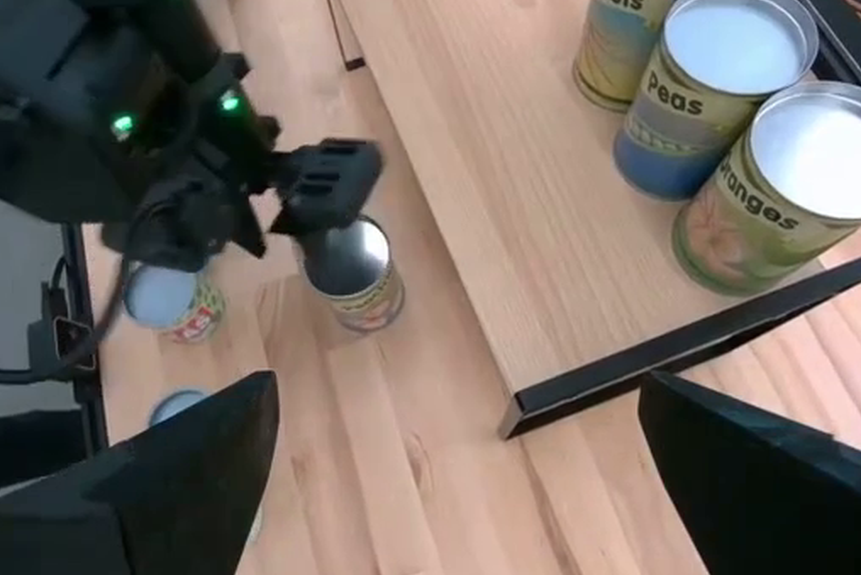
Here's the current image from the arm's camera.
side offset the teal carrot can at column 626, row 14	Right: 10.2 centimetres.
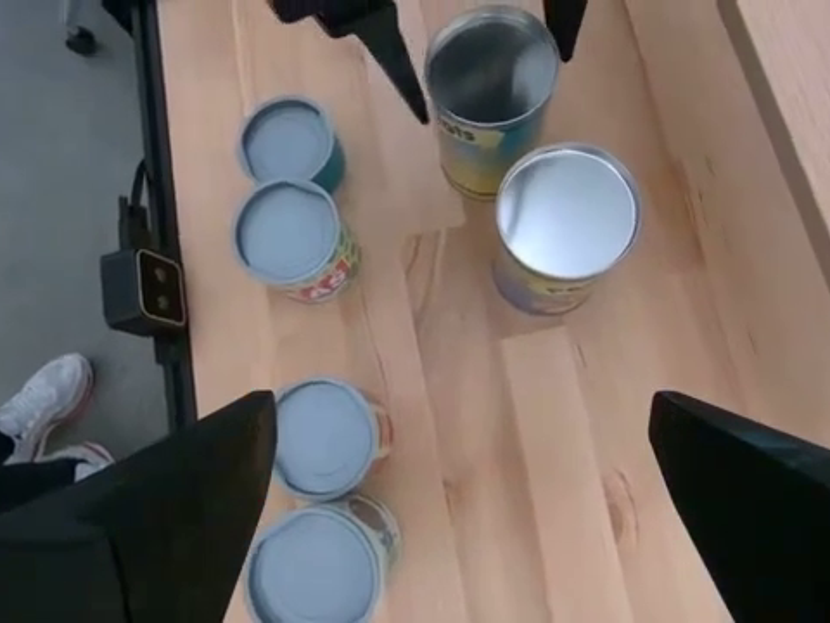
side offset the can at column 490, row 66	Right: 2.5 centimetres.
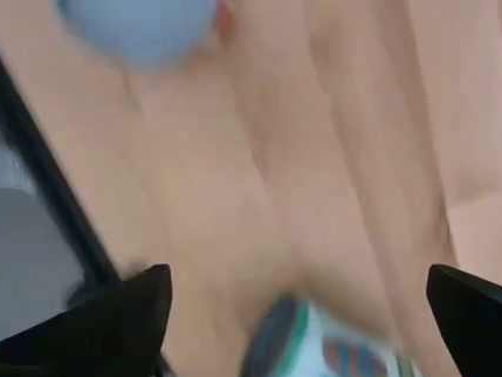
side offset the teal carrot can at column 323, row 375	Right: 1.9 centimetres.
